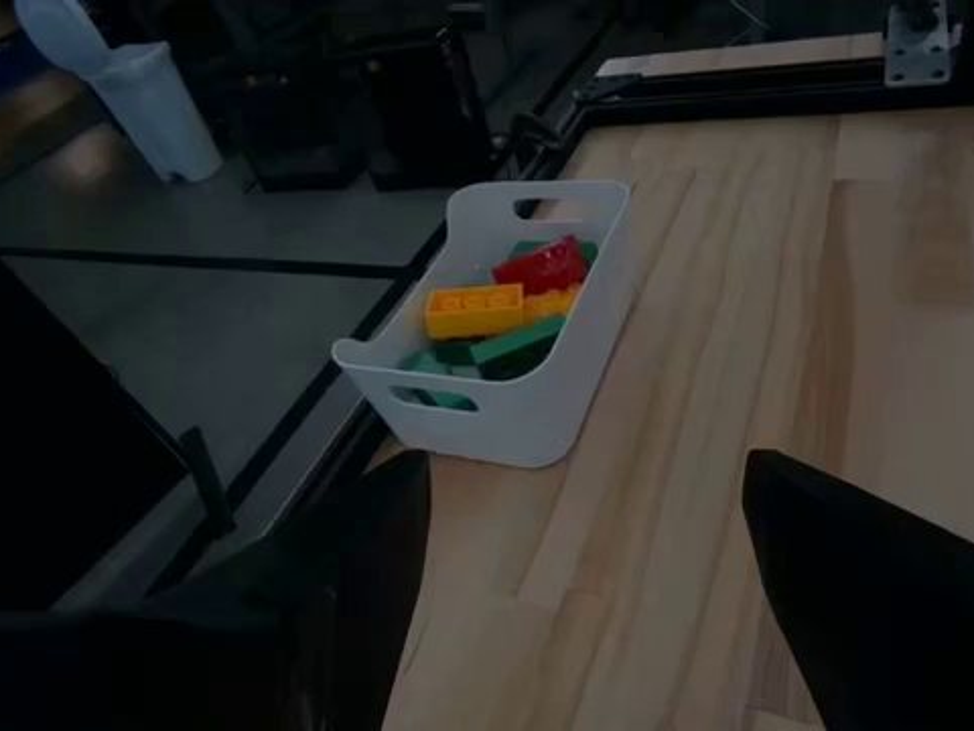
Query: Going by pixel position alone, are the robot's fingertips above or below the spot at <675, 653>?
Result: above
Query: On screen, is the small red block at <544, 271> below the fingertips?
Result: no
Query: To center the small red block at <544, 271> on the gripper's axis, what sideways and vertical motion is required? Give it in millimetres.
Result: left: 7 / down: 37
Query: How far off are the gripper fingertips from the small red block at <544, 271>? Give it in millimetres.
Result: 366
